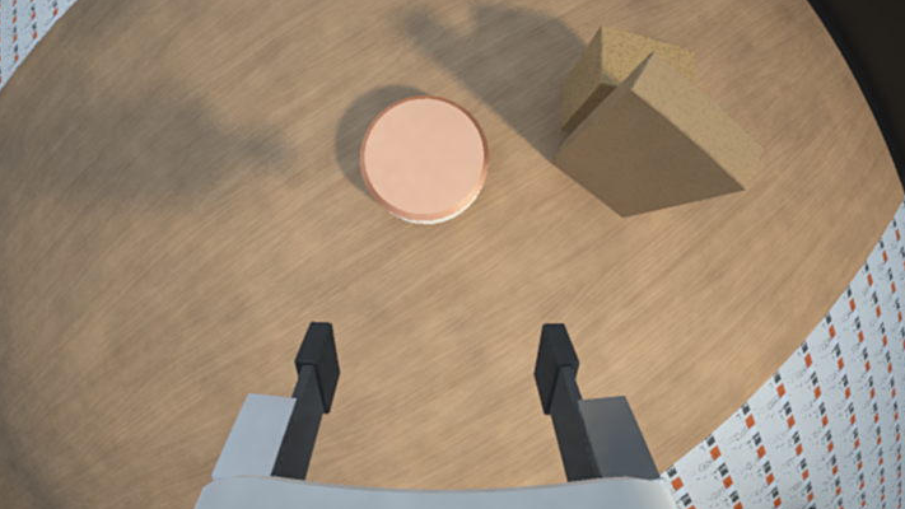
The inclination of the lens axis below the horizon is 89 deg.
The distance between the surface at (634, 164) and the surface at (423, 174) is 12.9 centimetres.
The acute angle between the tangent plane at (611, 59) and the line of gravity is 90 deg.
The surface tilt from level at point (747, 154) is 0 deg.
